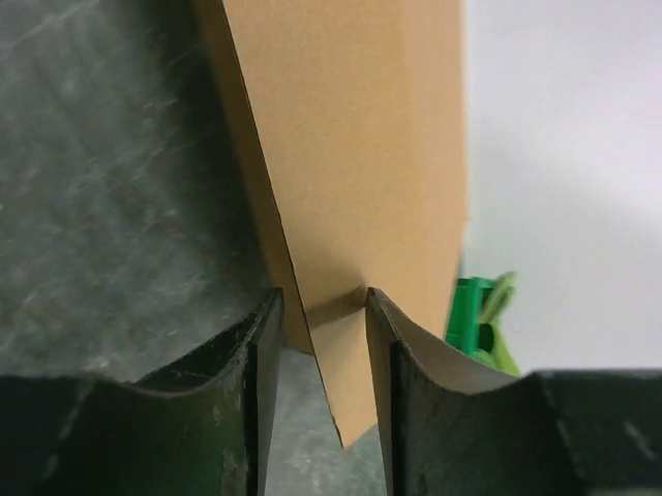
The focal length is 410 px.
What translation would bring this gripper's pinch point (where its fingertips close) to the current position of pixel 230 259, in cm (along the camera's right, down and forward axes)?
(-4.3, -1.3, 3.4)

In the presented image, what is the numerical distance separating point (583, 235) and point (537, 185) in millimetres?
101

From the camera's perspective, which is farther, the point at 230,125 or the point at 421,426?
the point at 230,125

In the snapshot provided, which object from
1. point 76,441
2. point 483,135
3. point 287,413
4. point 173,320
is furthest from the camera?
point 483,135

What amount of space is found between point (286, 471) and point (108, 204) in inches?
7.34

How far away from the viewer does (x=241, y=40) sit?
10.3 cm

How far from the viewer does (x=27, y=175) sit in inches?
4.35

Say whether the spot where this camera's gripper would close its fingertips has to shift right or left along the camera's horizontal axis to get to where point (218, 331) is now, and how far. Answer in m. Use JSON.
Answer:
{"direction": "left", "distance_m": 0.047}

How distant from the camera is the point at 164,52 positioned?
0.145 metres

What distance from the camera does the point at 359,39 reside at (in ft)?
0.457

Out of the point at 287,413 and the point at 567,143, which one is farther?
the point at 567,143

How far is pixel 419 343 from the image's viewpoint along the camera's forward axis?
9.3 cm

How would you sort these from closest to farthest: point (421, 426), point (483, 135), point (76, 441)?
point (76, 441) < point (421, 426) < point (483, 135)

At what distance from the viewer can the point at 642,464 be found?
3.0 cm

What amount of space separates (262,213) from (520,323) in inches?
25.65

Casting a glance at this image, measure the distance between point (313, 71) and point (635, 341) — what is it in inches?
28.87

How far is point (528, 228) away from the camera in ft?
2.012

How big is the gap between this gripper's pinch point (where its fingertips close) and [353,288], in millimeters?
13

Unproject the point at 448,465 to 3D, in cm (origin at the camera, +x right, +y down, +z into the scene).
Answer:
(1.8, 3.2, 6.0)

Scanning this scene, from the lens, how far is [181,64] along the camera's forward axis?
0.152 m

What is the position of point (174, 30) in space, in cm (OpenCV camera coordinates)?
(-5.7, -8.1, 14.8)

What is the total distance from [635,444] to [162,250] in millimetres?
149

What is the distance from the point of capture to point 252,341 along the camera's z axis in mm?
95

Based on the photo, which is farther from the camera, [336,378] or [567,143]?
[567,143]

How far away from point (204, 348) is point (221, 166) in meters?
0.103

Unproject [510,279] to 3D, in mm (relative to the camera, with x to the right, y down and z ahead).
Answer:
(231, 39, 514)

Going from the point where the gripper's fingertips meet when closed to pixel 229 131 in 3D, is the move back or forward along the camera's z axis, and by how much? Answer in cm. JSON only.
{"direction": "forward", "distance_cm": 2.7}
